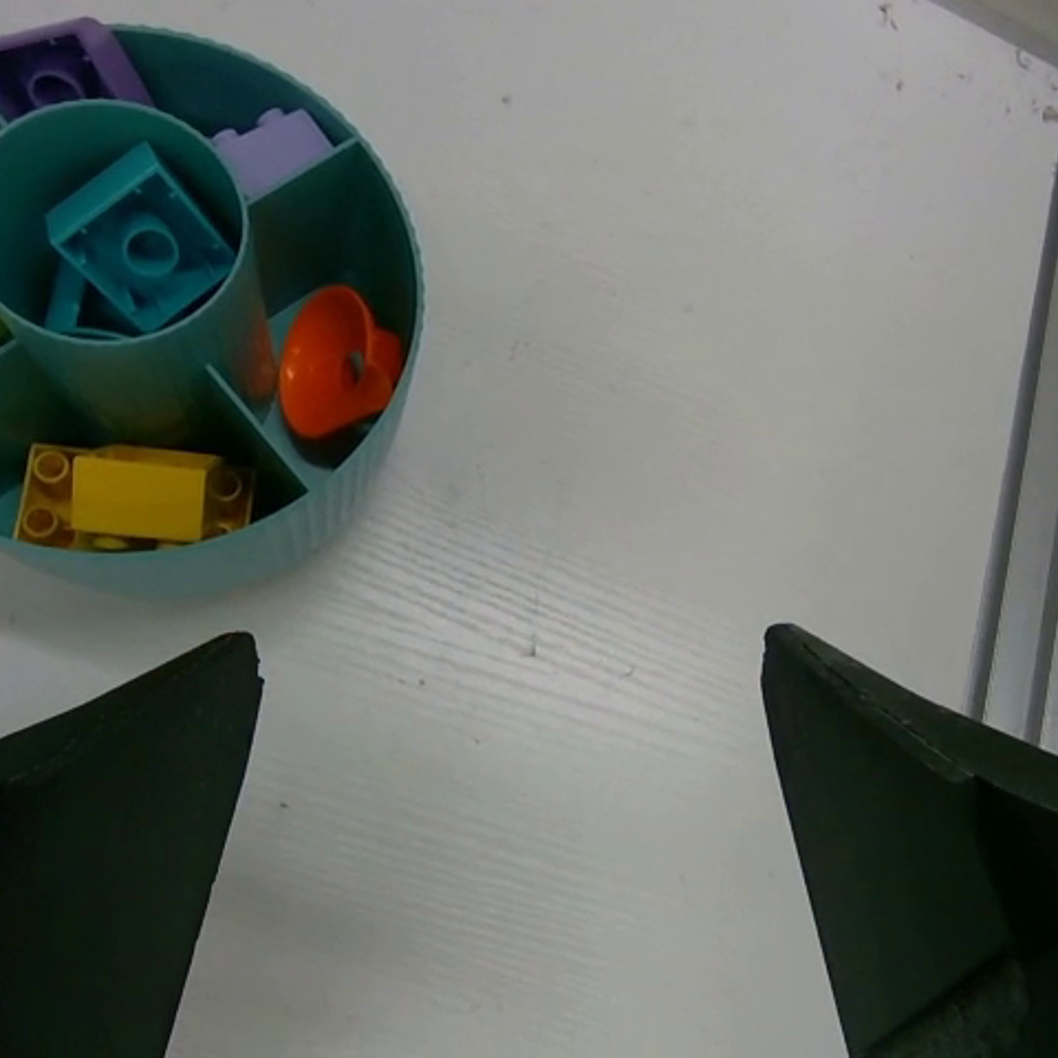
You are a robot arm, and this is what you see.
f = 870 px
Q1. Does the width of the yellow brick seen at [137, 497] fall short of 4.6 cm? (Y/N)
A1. Y.

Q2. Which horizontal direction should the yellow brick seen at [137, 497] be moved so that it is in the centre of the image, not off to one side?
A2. Right.

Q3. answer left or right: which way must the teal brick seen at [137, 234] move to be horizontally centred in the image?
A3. Right.

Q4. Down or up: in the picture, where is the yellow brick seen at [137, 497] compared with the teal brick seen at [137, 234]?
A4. Down.

